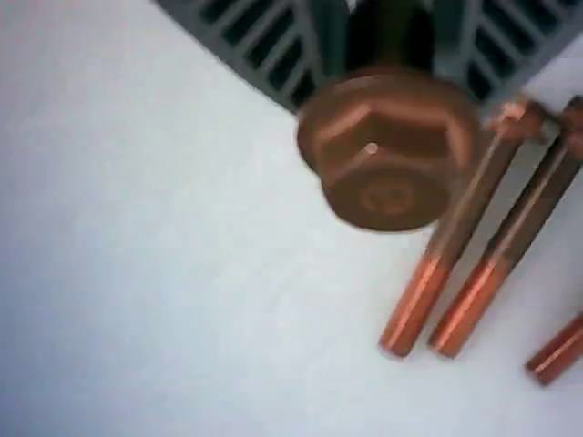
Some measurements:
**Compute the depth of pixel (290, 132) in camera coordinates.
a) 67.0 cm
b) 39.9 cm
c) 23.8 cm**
c

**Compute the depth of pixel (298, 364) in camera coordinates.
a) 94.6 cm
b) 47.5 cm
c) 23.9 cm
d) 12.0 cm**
c

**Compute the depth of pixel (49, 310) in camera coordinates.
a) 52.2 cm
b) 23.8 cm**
b

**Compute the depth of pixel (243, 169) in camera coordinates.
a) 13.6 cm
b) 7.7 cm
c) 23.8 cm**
c

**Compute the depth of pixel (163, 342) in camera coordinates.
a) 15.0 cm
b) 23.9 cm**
b

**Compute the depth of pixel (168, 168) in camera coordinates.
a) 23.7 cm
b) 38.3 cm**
a

